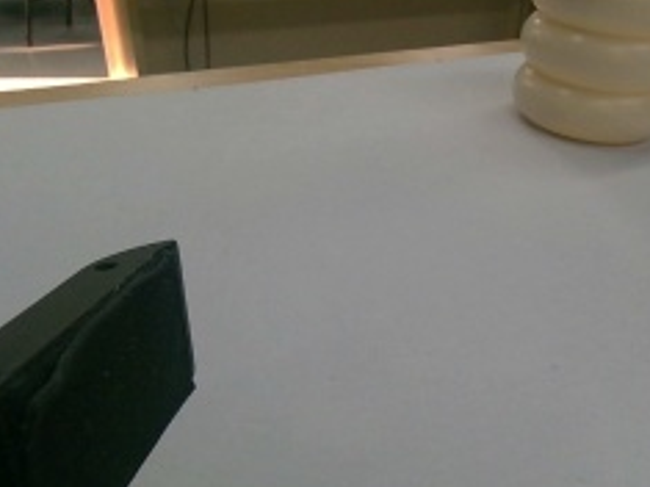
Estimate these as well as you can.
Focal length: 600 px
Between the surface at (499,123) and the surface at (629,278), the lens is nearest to the surface at (629,278).
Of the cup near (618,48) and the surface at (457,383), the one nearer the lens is the surface at (457,383).
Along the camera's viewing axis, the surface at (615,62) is 32.1 cm out.
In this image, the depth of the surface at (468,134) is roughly 36.7 cm.
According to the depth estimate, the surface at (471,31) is 188.5 cm from the camera.
